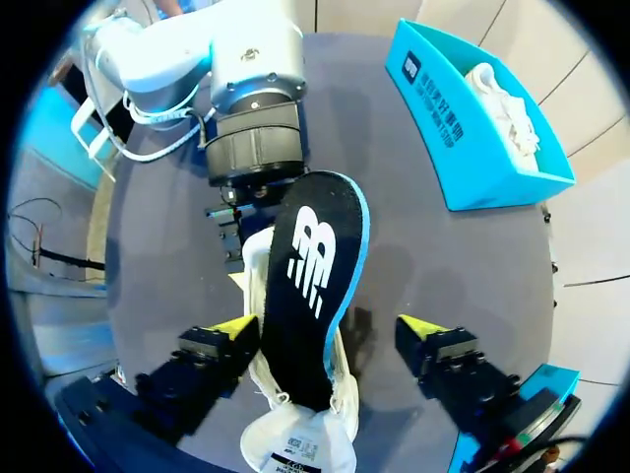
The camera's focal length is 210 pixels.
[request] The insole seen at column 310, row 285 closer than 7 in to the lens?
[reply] yes
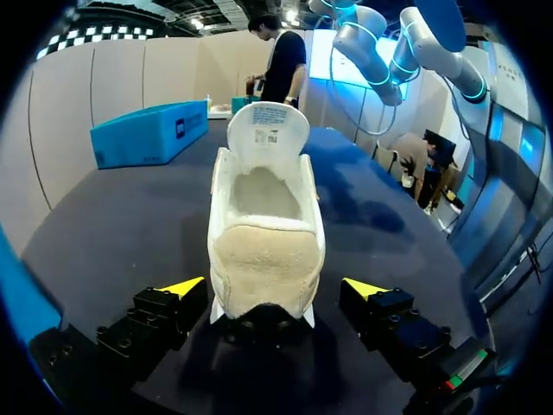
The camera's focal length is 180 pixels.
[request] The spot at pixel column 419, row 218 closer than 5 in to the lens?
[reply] no
